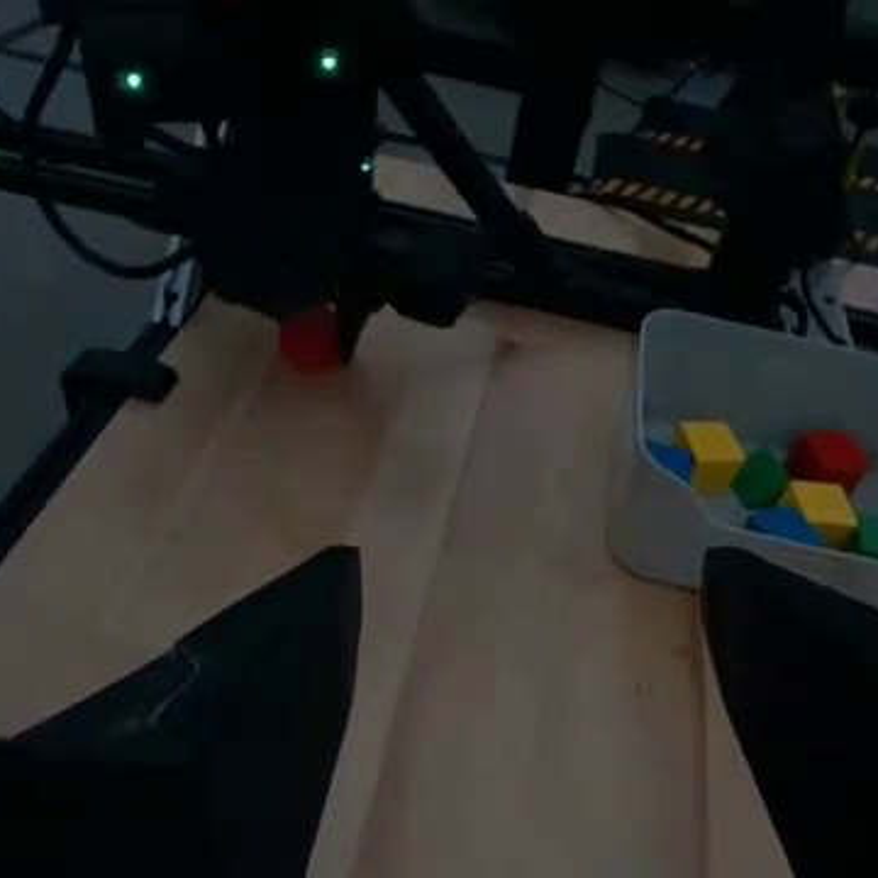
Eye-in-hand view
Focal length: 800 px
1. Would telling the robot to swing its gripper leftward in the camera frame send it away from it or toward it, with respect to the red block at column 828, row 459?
away from it
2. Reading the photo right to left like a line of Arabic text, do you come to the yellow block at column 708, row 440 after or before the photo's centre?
before
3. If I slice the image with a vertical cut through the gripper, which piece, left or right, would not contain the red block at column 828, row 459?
left
